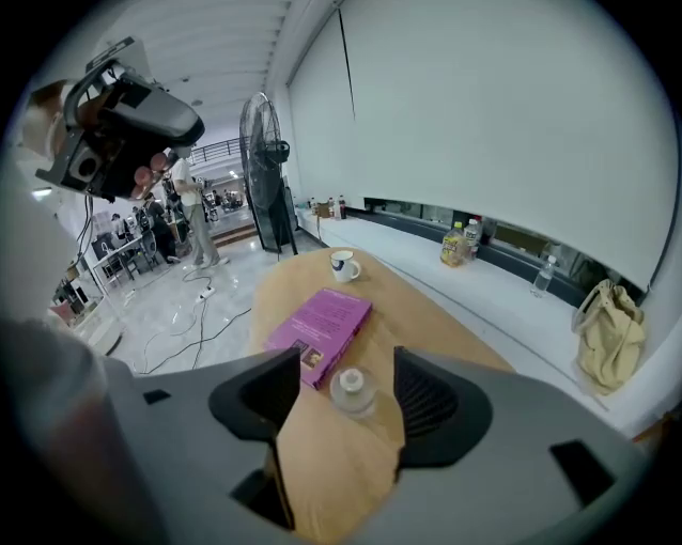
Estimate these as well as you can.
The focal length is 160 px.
Prompt: Where in the image can you see the white mug?
Response: column 343, row 265

Prompt: At which pixel can you see the book, and how far away, in millimeters?
Response: column 324, row 320, 376 mm

Prompt: Order pixel column 281, row 158 and pixel column 304, row 244 by distance to the camera: which is closest?
Response: Pixel column 281, row 158

Prompt: Judging from the image, how far is pixel column 267, row 218 from pixel column 384, row 224 in millimeters?
Response: ~1435 mm

Prompt: Where in the image do you see the standing fan, and how far from the camera (in millimeters)?
Response: column 260, row 149, 835 mm

